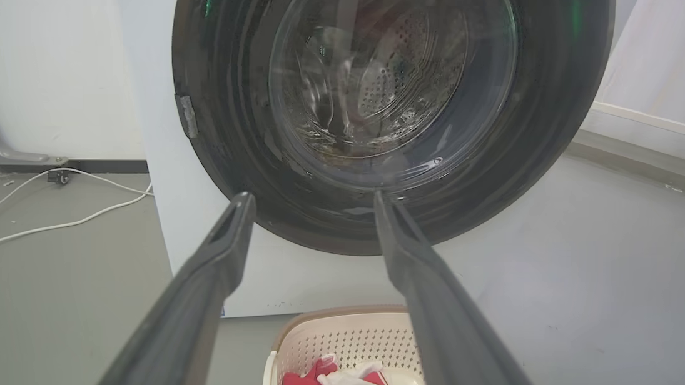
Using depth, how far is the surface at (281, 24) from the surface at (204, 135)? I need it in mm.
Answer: ~153 millimetres
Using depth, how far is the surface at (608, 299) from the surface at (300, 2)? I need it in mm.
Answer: ~963 millimetres
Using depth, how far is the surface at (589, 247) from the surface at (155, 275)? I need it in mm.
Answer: ~1201 millimetres
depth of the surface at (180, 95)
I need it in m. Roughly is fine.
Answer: ~0.31 metres
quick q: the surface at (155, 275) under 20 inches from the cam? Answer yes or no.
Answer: no
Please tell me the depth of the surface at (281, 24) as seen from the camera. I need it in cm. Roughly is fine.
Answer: ~32 centimetres
